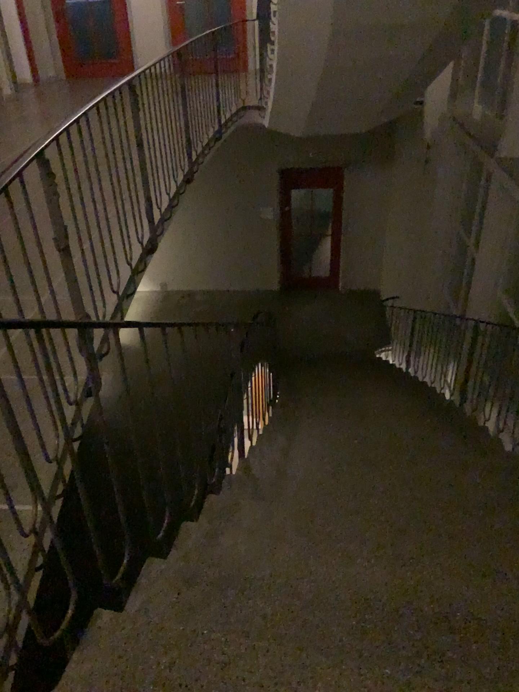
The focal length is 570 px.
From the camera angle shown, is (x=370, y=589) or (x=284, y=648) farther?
(x=370, y=589)

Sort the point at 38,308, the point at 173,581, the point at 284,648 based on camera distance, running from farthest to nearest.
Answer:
the point at 173,581 → the point at 38,308 → the point at 284,648

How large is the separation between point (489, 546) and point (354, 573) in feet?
2.12

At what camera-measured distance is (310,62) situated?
456 centimetres

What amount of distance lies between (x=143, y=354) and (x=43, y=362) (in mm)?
820

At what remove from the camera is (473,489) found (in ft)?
9.44

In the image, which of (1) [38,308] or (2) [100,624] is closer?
(2) [100,624]

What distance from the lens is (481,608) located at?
65.6 inches

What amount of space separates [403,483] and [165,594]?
1.61 meters

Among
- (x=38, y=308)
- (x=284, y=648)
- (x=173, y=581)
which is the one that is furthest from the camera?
(x=173, y=581)

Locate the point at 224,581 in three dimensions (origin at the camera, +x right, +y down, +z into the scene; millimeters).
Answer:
(-105, 752, 1780)

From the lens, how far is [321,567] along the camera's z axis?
6.22ft

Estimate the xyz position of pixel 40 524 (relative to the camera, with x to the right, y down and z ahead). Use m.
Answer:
(-0.56, 0.48, 1.49)

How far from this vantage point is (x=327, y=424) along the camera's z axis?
4203mm

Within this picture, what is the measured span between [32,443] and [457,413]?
3579mm

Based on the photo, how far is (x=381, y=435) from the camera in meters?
3.89

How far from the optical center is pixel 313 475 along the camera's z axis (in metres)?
2.92

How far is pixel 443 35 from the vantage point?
13.9 feet

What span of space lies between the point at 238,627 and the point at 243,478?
4.25ft

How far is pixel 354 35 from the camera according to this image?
13.6ft

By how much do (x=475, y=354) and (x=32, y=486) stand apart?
424 cm

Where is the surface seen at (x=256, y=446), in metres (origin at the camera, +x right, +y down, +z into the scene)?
(-0.01, 0.66, 3.50)
